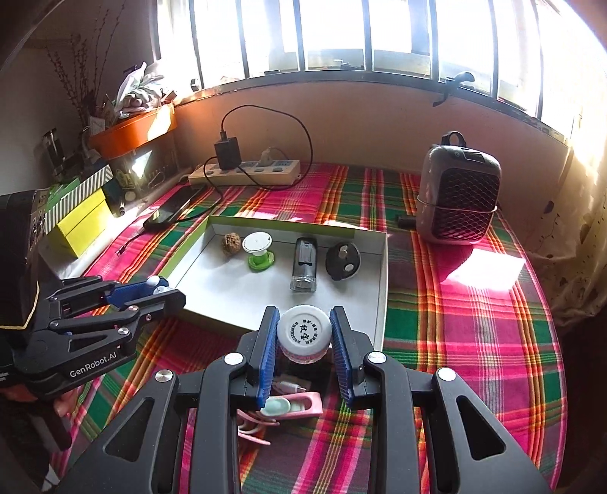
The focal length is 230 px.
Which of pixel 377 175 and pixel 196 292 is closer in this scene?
pixel 196 292

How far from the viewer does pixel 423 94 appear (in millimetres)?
332

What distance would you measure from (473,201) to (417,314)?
156mm

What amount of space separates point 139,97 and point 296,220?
0.481 metres

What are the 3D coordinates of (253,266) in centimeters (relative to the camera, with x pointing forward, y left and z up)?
(27.2, 5.7, -1.3)

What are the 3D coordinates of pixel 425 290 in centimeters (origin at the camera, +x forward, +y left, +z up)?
(23.1, -13.7, -3.9)

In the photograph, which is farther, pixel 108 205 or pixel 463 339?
pixel 108 205

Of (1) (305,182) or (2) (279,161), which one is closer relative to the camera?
(1) (305,182)

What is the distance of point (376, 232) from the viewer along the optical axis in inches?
9.98

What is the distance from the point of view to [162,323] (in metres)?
0.224

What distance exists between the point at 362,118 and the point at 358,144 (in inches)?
2.36

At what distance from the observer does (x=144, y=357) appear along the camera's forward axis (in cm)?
19.2

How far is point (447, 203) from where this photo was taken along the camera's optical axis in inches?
9.24

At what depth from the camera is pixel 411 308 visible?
0.218 m

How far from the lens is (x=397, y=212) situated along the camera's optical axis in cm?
34.8

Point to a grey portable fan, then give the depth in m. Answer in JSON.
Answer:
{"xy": [456, 190], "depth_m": 0.221}

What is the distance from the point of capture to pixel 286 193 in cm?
41.1

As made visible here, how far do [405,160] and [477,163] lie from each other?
0.263 m

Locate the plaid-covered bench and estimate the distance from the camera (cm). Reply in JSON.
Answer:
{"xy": [474, 322], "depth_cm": 19.2}

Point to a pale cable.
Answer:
(288, 385)

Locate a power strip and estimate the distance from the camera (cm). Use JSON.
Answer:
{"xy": [249, 168], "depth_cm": 46.1}

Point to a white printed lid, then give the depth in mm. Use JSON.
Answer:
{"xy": [304, 329], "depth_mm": 105}
